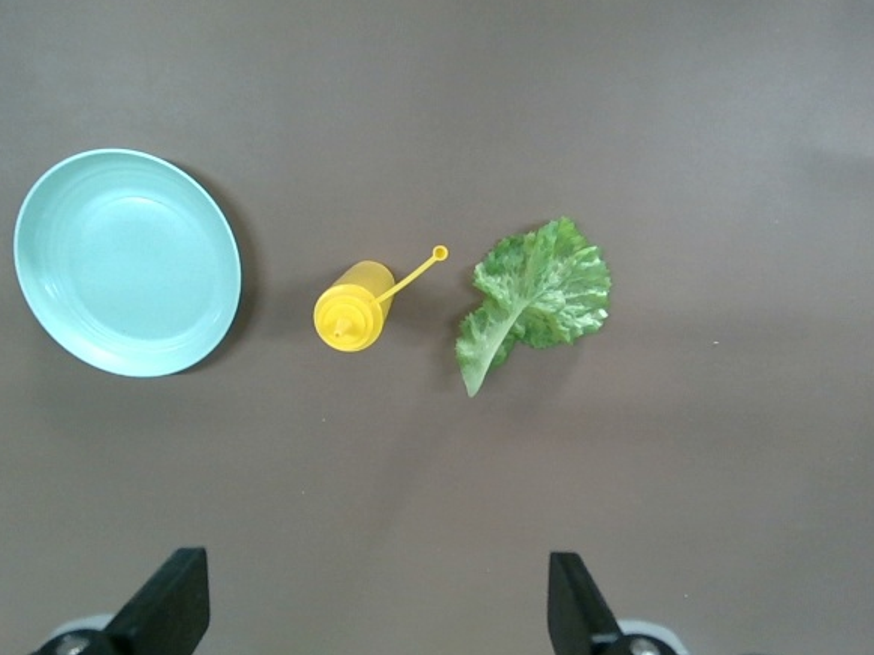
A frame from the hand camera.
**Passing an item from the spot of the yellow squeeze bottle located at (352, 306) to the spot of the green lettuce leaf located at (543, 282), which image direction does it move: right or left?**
Right.

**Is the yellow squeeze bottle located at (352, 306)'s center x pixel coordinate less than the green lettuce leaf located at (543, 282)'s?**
Yes.

